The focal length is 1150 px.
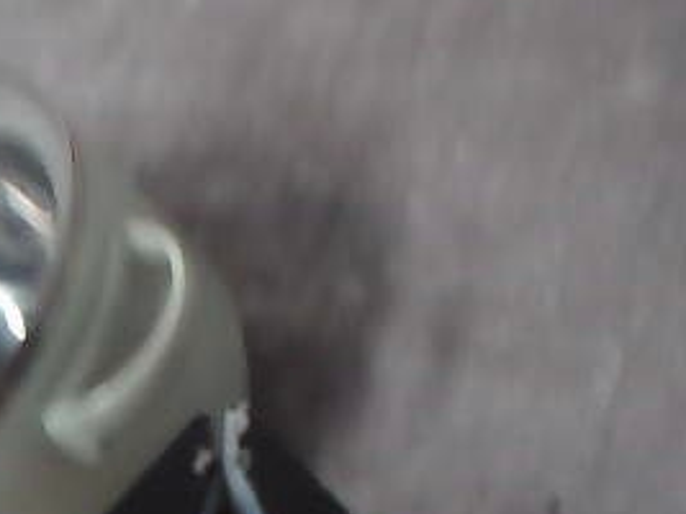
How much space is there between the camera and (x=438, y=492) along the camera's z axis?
0.404 m

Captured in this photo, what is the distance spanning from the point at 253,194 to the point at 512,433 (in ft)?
0.600

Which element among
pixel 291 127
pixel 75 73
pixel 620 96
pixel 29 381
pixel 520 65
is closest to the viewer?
pixel 29 381

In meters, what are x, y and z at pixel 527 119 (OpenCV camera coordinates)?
(0.076, -0.057, 0.486)

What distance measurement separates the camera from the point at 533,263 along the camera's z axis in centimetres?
44.3

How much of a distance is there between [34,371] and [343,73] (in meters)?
0.272

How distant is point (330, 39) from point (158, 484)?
0.484 metres

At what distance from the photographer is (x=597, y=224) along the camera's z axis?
0.441 m

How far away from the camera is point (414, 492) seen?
40.7 centimetres

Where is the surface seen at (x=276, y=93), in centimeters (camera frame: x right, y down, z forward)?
(-3.3, -8.1, 56.8)

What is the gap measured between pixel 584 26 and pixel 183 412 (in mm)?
249

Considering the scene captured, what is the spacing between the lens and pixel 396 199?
19.36 inches

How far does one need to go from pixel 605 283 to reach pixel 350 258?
108 millimetres

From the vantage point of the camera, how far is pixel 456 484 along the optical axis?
0.402 metres

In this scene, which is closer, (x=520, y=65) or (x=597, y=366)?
(x=597, y=366)

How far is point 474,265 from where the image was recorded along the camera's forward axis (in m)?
0.454

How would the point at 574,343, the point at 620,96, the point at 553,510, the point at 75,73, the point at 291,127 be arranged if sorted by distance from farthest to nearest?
the point at 75,73
the point at 291,127
the point at 620,96
the point at 574,343
the point at 553,510

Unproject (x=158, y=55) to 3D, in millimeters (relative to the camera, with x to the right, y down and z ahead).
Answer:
(-102, -112, 633)

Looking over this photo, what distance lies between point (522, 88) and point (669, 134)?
70mm

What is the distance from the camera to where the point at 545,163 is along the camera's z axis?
0.469 metres

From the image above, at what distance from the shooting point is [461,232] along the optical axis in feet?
1.529

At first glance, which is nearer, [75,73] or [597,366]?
[597,366]
